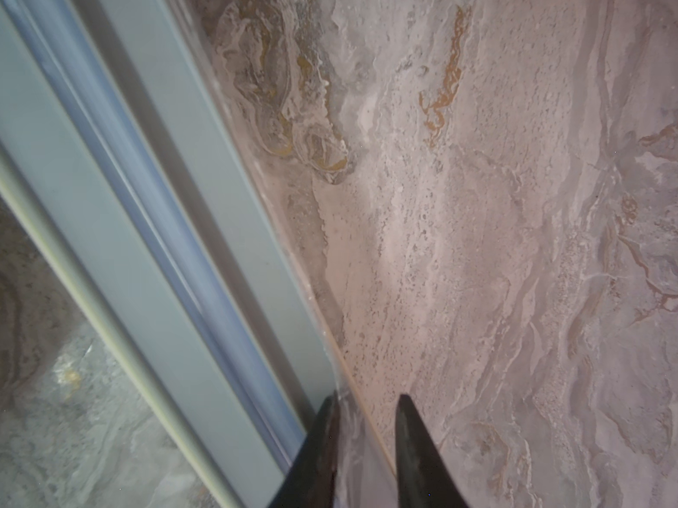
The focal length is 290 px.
Pixel 413,455 further away than pixel 281,36? Return JSON.
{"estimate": false}
how much further is pixel 618,339 than pixel 335,127 from the cam
Measure in metres. Return JSON.
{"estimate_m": 0.077}
pixel 496,144 or pixel 49,363 nearer to camera
Return JSON.
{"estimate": "pixel 49,363"}
camera to pixel 674,160 distance pls
Measure in metres. Return JSON.
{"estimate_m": 0.209}
